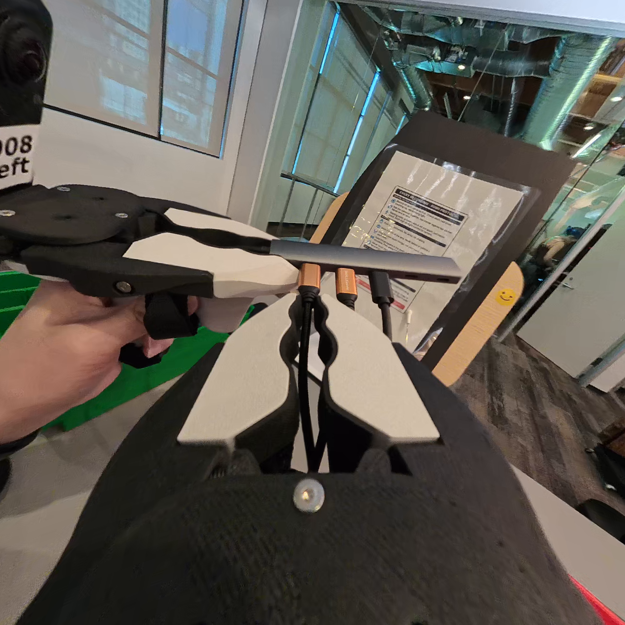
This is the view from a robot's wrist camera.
distance from point (79,498) to point (211,149) (metres):
3.54
relative depth point (480,155) wrt point (79,498) (metres):
0.19
relative depth point (274,73) wrt point (140,38) (metres):
0.64
point (578,478) depth value (metres):
1.68
